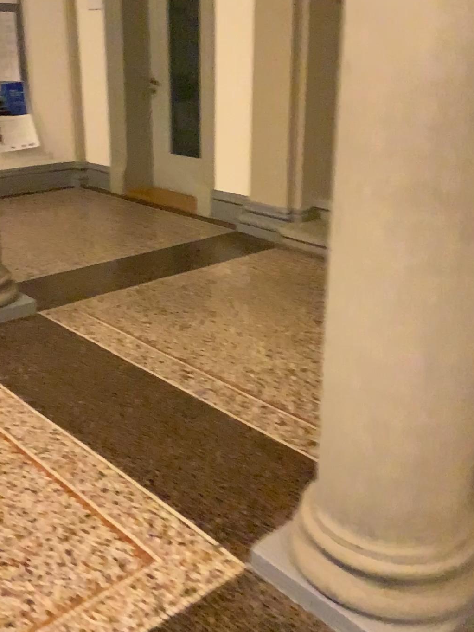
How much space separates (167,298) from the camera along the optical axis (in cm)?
403

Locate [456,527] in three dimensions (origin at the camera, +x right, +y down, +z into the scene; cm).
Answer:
(55, 54, 193)

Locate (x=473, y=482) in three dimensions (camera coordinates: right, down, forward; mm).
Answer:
(642, 451, 2064)

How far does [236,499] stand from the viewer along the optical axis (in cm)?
236

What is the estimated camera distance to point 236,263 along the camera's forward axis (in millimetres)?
4594

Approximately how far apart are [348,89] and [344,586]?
3.90ft

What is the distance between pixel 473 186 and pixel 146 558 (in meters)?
1.33

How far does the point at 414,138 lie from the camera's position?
1500 millimetres

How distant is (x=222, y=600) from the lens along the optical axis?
77.3 inches

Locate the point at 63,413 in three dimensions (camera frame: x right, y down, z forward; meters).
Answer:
(-0.67, 0.37, 2.86)

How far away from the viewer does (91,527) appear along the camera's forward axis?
222cm

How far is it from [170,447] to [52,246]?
261cm

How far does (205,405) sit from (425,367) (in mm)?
1358

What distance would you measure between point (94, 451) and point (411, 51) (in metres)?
1.74

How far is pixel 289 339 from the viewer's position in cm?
351

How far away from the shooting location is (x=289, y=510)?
2325mm

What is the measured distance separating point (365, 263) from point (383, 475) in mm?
529

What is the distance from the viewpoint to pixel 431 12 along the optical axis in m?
1.41
